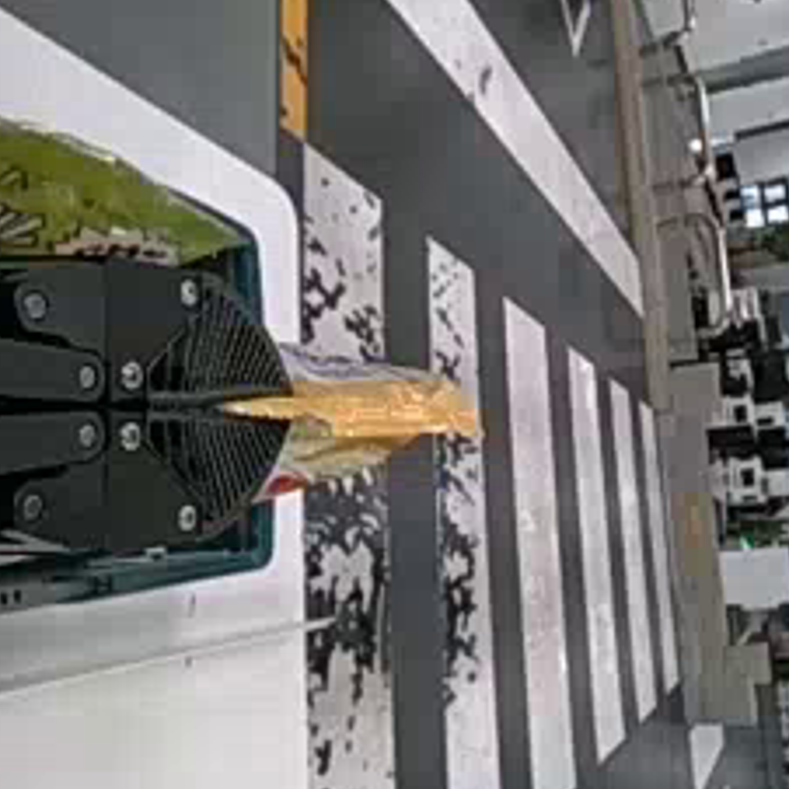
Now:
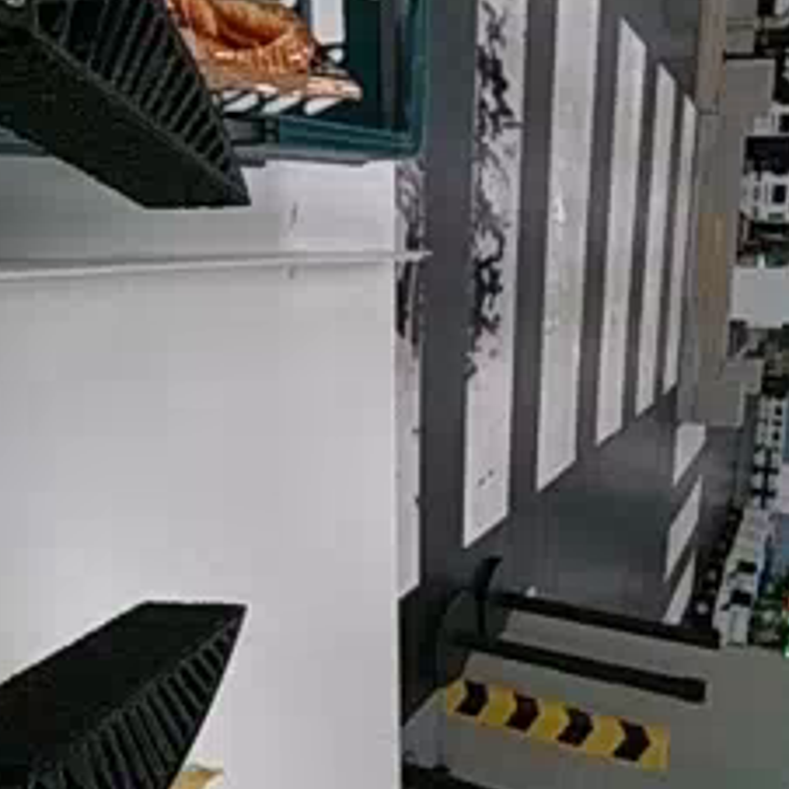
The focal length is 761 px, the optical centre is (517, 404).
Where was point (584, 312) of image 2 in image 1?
[567, 618]
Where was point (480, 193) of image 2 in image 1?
[444, 517]
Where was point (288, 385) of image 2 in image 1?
[178, 778]
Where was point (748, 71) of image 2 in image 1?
[695, 374]
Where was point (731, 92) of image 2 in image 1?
[683, 393]
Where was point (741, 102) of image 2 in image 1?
[695, 401]
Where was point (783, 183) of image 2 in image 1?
[750, 466]
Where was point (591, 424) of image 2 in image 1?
[590, 741]
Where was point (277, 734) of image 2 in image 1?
out of view
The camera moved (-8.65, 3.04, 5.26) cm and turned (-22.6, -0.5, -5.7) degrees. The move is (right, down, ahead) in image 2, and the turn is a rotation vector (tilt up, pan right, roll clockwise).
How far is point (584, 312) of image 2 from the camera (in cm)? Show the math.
Match in image 1: (567, 618)
Lens distortion: small
Corrected for the turn = (567, 618) rotated by (22.6, 0.5, 5.7) degrees = (566, 317)
Disparity in x = 566 - 584 = -18 px
Pixels from centre = 566 - 517 = 49 px
Depth = (focal length * move right - pixels from centre * move ahead) / disparity = (761 * (-8.65) - 49 * 5.26) / (-18) = (-6582.65 - 257.74) / (-18) = -6840.39 / (-18) = 380.0 cm
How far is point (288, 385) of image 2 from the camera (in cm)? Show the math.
Match in image 1: (178, 778)
Lens distortion: small
Corrected for the turn = (178, 778) rotated by (22.6, 0.5, 5.7) degrees = (199, 421)
Disparity in x = 199 - 288 = -89 px
Pixels from centre = 199 - 517 = -318 px
Depth = (focal length * move right - pixels from centre * move ahead) / disparity = (761 * (-8.65) - (-318) * 5.26) / (-89) = (-6582.65 - (-1672.68)) / (-89) = -4909.97 / (-89) = 55.2 cm
